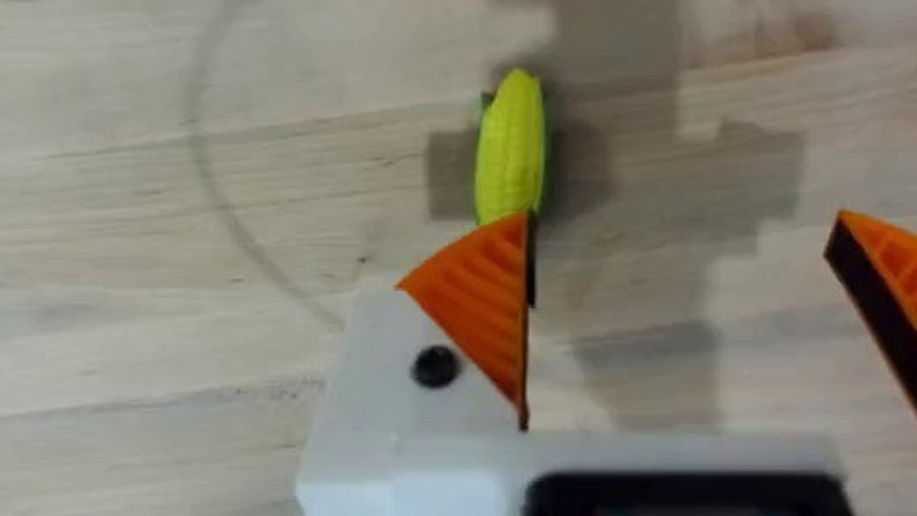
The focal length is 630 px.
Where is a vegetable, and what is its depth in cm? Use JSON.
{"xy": [509, 148], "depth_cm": 28.2}
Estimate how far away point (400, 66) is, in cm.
30.4
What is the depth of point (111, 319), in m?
0.336
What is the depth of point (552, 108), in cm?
31.1
